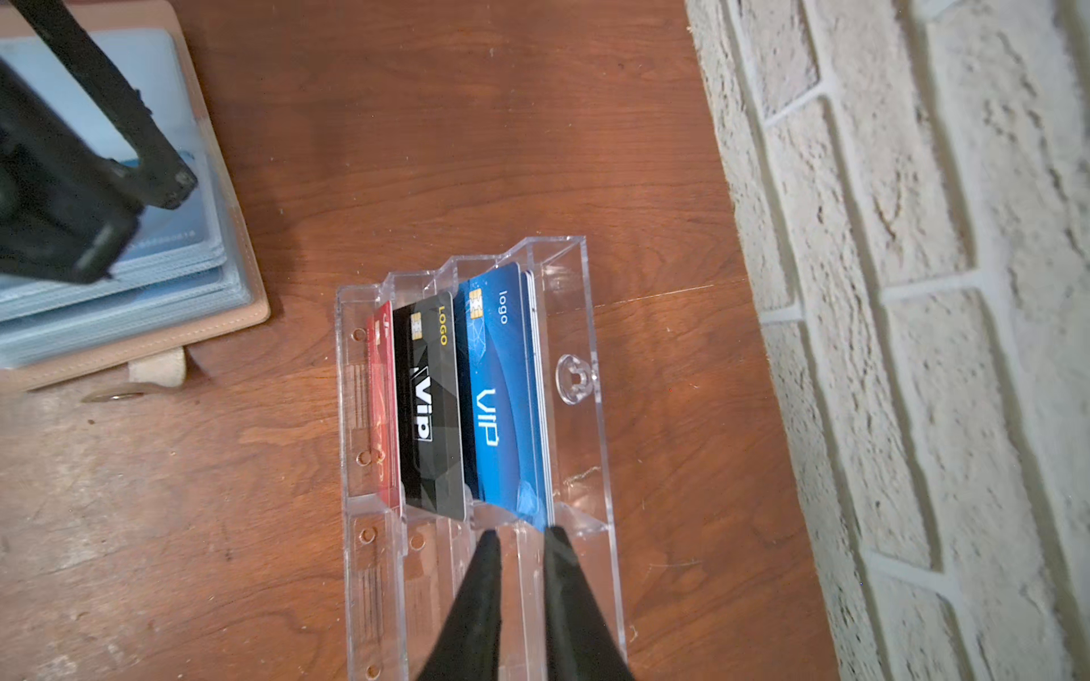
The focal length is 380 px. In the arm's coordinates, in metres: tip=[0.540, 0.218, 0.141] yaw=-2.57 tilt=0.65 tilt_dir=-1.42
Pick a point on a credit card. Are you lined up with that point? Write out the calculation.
Credit card: pixel (426, 377)
Spot straight below the gripper: (486, 493)
Gap right in the image ≈ -0.023 m
Gap up in the image ≈ 0.042 m
Image right, in the arm's axes = (cos(yaw), sin(yaw)) = (cos(-2.57), sin(-2.57)) = (-0.841, -0.541)
Image up, in the arm's axes = (-sin(yaw), cos(yaw)) = (0.541, -0.841)
Move = gap right × image right + gap up × image up = -0.023 × (-0.841, -0.541) + 0.042 × (0.541, -0.841) = (0.042, -0.023) m
New position = tip + move = (0.540, 0.218) + (0.042, -0.023) = (0.582, 0.195) m
Distance to move = √(0.042² + (-0.023)²) = 0.048 m
Lined up (within 0.02 m)? 0.048 ≥ 0.02, so no
